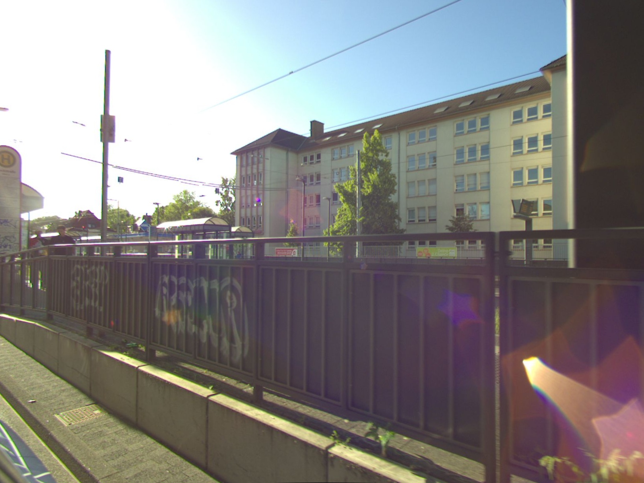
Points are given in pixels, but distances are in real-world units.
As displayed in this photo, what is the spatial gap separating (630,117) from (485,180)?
46.7 m

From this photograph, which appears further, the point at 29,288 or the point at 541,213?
the point at 541,213

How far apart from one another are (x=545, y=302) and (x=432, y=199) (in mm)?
40132

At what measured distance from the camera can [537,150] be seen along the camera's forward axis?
45.4 metres

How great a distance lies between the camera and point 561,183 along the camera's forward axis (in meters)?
34.1

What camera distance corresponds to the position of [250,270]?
27473mm

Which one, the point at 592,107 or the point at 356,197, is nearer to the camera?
the point at 592,107

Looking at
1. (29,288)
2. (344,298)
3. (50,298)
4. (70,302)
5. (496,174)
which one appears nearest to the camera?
(29,288)

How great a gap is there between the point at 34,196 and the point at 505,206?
4168 cm

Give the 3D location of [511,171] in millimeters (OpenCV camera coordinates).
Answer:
(20237, -7208, 42438)

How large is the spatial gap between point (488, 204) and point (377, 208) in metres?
12.6

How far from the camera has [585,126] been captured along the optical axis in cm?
152

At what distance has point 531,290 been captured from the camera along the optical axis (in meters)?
15.3

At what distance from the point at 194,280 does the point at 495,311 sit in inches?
601

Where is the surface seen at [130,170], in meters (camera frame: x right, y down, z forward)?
(-12.09, -4.35, 25.57)

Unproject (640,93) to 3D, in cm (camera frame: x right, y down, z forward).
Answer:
(107, -48, 134)

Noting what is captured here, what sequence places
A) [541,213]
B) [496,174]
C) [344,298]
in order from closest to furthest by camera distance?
[344,298], [541,213], [496,174]

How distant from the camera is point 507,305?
33.3 feet

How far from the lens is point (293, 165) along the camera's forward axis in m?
63.9

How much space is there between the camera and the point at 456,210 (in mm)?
46553

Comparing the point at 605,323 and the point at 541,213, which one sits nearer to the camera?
the point at 605,323

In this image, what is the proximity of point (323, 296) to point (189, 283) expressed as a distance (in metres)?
8.29

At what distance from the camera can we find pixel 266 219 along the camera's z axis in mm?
60383
